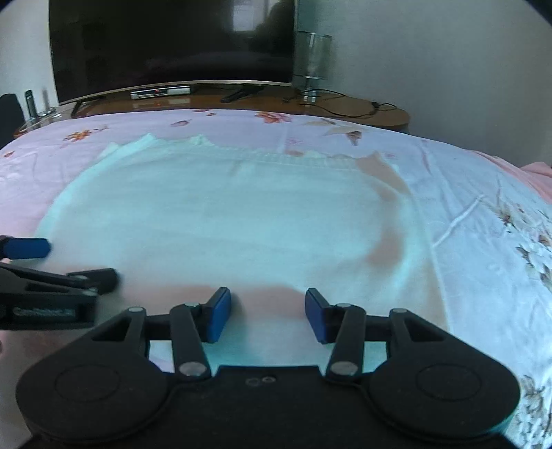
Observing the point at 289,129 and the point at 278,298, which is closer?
the point at 278,298

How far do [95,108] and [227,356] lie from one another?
48.83 inches

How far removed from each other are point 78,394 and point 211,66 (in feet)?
3.257

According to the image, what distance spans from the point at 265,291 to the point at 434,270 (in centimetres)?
13.0

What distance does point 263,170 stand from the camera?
0.262m

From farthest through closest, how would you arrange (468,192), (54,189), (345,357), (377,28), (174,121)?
(377,28) > (174,121) > (468,192) > (54,189) > (345,357)

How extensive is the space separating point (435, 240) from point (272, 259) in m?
0.170

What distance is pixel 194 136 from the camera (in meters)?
0.334

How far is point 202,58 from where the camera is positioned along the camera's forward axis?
748 millimetres

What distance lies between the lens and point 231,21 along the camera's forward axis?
64.2cm

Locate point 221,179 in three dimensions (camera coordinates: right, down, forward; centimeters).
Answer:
(-5.0, -5.6, 25.1)

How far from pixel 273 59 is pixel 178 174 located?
72.0 cm

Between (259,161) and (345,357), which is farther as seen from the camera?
(259,161)

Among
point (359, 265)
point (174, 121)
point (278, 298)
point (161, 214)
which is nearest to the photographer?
point (278, 298)

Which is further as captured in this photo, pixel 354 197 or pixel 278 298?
pixel 354 197

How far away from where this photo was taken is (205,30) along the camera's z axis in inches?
26.31

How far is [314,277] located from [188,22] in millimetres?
970

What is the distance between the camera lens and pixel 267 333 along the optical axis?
14.7 centimetres

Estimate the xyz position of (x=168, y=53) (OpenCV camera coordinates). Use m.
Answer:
(-0.385, -0.682, 0.728)

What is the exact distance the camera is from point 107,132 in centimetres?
38.2

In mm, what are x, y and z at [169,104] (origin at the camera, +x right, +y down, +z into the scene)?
(-389, -495, 830)

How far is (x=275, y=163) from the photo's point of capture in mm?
283

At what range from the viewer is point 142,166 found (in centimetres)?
26.9
